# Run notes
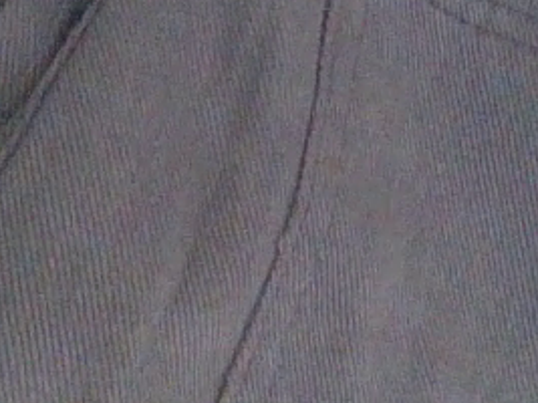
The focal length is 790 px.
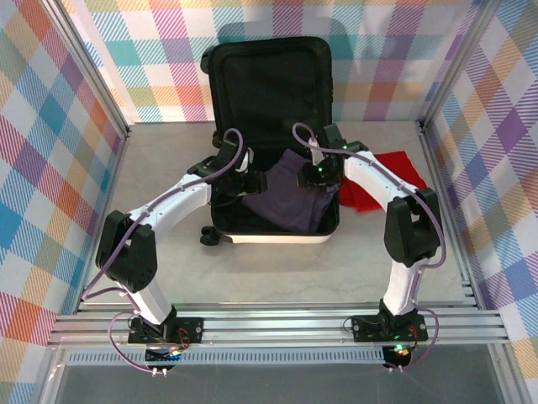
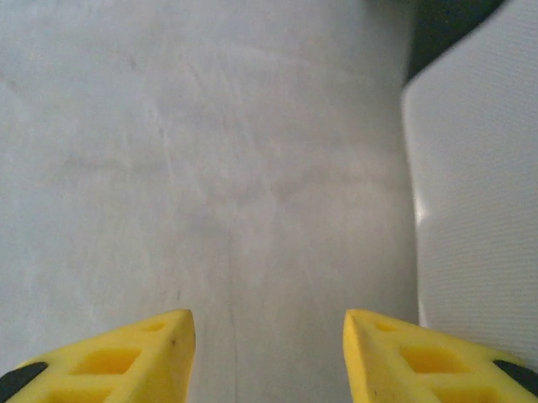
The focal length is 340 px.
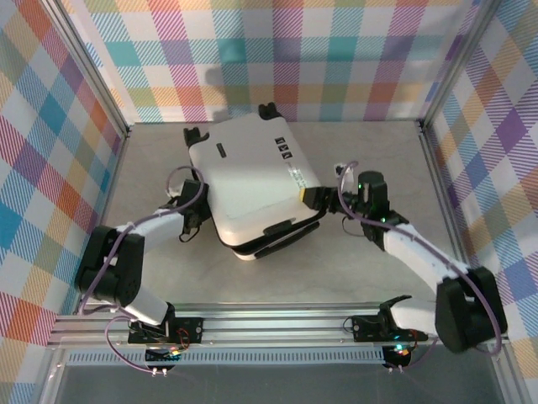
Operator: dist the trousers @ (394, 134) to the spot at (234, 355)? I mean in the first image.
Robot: approx 55mm
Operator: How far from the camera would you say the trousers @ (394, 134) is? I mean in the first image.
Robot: About 164mm.
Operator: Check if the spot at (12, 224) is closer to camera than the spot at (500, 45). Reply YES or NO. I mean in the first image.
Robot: YES.
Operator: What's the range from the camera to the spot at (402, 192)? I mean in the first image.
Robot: Close to 165mm.
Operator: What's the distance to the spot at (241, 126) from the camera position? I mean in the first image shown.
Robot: Around 150mm.
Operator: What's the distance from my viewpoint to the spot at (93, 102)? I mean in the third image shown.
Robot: Roughly 119mm from the viewpoint.
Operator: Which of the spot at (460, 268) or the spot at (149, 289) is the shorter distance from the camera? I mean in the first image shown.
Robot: the spot at (149, 289)
